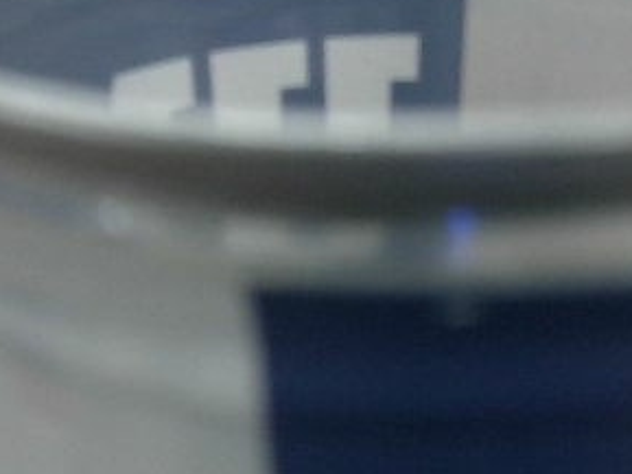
the point at (176, 396) depth estimate ... 8.7cm.
the point at (414, 326) distance from viewpoint ... 8.5cm.
line length the point at (342, 409) to the point at (176, 396) ... 1.5cm.
point-to-point distance the point at (414, 326)–the point at (337, 226) ... 1.1cm.
the point at (471, 208) to the point at (302, 472) straight line ... 2.8cm.
